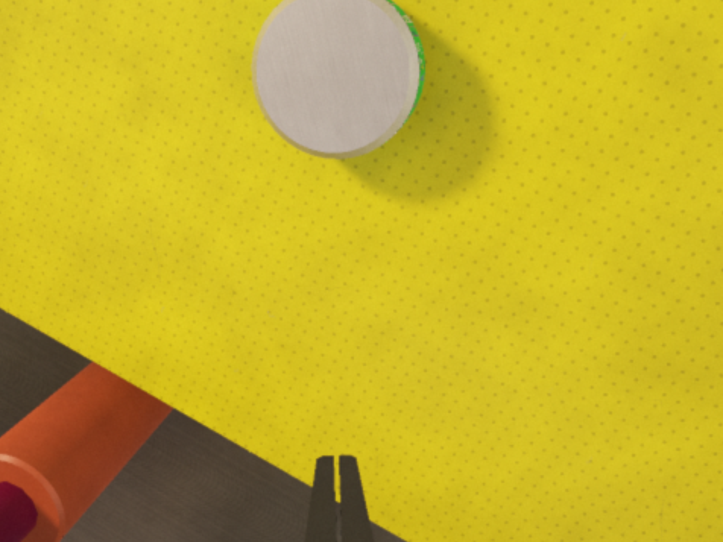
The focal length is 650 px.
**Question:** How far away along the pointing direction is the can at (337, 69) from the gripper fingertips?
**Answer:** 224 millimetres

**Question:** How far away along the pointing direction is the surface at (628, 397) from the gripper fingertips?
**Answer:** 203 millimetres

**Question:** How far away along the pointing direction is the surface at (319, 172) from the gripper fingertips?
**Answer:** 258 millimetres

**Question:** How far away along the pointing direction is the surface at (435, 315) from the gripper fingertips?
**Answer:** 234 millimetres

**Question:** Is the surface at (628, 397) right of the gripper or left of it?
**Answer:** Right

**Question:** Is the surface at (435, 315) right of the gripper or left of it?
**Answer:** Right

